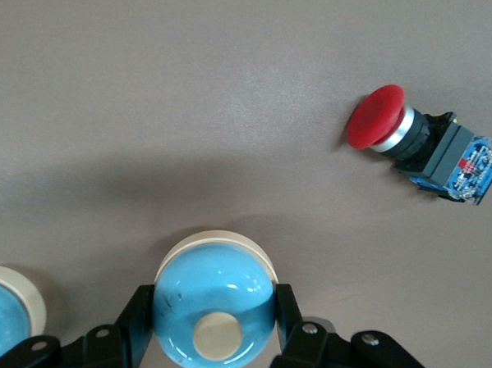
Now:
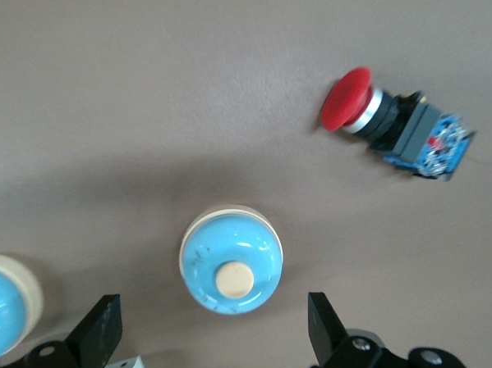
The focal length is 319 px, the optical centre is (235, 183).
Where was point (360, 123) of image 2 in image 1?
[389, 143]
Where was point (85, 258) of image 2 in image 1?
[93, 272]
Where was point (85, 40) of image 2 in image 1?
[104, 44]
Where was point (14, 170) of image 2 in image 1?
[22, 176]
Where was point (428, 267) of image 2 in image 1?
[448, 292]
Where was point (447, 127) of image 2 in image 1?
[478, 150]
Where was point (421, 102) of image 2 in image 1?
[454, 124]
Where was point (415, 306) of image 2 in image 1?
[433, 332]
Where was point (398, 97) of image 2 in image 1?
[427, 115]
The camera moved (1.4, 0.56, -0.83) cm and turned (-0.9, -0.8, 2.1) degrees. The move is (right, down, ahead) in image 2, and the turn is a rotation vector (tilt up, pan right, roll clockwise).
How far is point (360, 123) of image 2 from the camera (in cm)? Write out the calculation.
Same point in image 1: (389, 143)
Lens distortion: small
Corrected for the turn = (389, 143) rotated by (0.9, 0.8, -2.1) degrees = (393, 132)
Disparity in x = 393 - 360 = 33 px
Pixels from centre = 393 - 235 = 158 px
Depth = (focal length * move right - pixels from centre * move ahead) / disparity = (319 * 1.4 - 158 * (-0.83)) / 33 = (446.6 - (-131.14)) / 33 = 577.74 / 33 = 17.5 cm
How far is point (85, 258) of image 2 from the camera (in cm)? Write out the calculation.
Same point in image 1: (93, 272)
Lens distortion: small
Corrected for the turn = (93, 272) rotated by (0.9, 0.8, -2.1) degrees = (102, 271)
Disparity in x = 102 - 85 = 17 px
Pixels from centre = 102 - 235 = -133 px
Depth = (focal length * move right - pixels from centre * move ahead) / disparity = (319 * 1.4 - (-133) * (-0.83)) / 17 = (446.6 - 110.39) / 17 = 336.21 / 17 = 19.8 cm
